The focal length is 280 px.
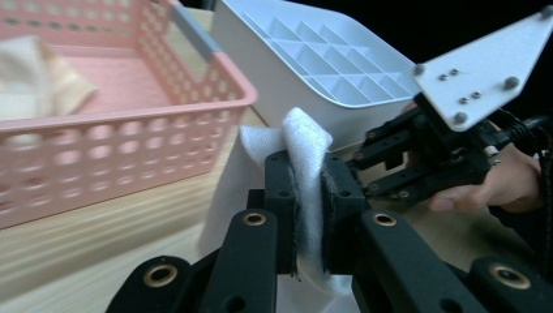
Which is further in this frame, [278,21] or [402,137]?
[278,21]

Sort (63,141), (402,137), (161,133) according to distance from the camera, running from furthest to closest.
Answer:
(402,137) > (161,133) > (63,141)

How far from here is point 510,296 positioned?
0.05 meters

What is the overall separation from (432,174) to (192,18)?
23.8cm

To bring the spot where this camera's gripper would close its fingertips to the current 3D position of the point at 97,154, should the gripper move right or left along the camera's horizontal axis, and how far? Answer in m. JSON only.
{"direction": "left", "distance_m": 0.108}

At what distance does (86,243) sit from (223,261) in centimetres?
15.9

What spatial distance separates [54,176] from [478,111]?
24.0 cm

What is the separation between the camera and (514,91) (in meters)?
0.16

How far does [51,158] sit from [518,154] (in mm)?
320

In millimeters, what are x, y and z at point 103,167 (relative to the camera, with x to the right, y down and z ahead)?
(-102, 7, 165)

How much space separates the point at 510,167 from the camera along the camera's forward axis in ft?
0.73

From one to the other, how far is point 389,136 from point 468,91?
0.255ft

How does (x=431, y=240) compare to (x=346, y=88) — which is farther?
(x=346, y=88)

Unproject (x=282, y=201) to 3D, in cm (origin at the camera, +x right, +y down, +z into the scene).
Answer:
(0.2, 1.2, 7.8)

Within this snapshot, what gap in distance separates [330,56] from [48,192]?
0.40m

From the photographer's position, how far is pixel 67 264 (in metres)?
0.16

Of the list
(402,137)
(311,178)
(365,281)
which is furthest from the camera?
(402,137)

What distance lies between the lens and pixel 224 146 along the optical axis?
0.901ft

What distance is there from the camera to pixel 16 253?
0.15 meters

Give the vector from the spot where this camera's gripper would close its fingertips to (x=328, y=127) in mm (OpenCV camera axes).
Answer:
(42, -37, 169)

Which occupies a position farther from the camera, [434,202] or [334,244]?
[434,202]

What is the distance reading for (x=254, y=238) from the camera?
0.06 meters

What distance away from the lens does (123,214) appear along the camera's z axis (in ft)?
0.63

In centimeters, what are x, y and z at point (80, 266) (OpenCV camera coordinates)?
(-11.3, 6.4, 16.2)

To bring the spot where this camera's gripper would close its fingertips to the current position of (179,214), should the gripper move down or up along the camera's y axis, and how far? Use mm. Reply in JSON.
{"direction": "down", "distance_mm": 35}

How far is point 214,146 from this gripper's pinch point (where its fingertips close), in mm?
120

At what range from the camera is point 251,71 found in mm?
319
